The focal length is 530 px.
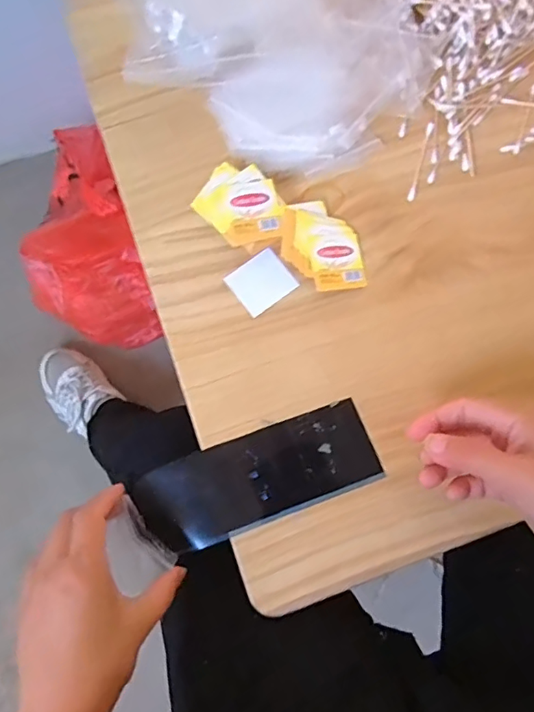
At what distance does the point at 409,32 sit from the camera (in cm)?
43.0

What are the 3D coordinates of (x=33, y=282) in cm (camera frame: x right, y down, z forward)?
(-37.4, -11.7, 86.0)

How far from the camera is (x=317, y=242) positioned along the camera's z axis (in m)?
0.396

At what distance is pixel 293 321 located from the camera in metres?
0.394

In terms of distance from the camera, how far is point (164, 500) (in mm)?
379

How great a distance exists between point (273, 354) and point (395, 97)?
23.3cm

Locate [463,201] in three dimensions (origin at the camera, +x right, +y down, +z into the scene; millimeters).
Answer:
(154, -121, 413)

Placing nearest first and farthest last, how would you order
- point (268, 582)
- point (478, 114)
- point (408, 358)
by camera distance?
point (268, 582)
point (408, 358)
point (478, 114)

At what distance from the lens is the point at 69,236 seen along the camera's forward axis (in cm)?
82.1

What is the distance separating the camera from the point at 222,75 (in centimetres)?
42.2

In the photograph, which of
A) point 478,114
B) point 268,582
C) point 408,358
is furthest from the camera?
point 478,114

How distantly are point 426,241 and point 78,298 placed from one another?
1.984 feet

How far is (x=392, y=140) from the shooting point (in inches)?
16.83

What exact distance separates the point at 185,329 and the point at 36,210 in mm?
751

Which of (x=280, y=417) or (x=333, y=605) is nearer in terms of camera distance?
(x=280, y=417)

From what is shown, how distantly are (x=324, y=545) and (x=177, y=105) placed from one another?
36.2cm

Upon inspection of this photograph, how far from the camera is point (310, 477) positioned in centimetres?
36.6

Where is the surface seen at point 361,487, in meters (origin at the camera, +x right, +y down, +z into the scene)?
(0.065, 0.091, 0.364)

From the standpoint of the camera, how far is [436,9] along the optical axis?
1.402ft

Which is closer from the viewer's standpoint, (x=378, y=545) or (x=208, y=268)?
(x=378, y=545)

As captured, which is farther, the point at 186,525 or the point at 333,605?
the point at 333,605

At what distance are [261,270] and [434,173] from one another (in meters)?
0.161

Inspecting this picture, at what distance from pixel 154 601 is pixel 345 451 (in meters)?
0.157
